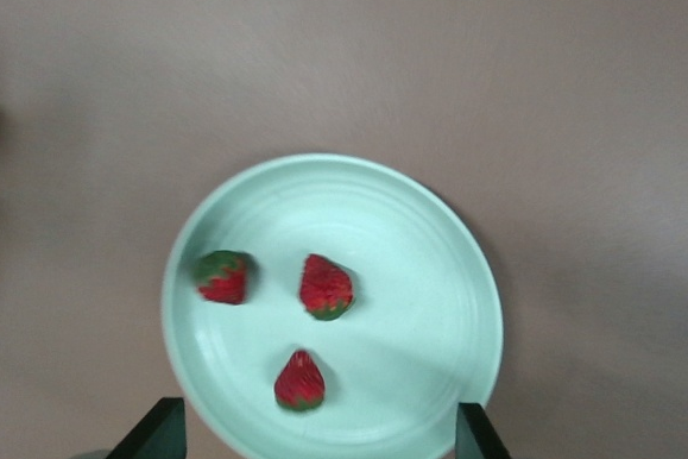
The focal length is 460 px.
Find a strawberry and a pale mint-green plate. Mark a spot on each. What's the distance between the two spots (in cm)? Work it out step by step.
Strawberry: pixel (301, 388), depth ≈ 28.3 cm
Pale mint-green plate: pixel (416, 346), depth ≈ 27.4 cm
Gap across the image ≈ 7.5 cm
Depth gap = 28.3 - 27.4 = 0.9 cm
Distance = sqrt(gap across the image^2 + depth gap^2) = sqrt(7.5^2 + 0.9^2) = 7.6 cm
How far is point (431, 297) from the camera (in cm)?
26.7
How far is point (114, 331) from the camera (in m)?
0.319
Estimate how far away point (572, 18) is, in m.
0.232
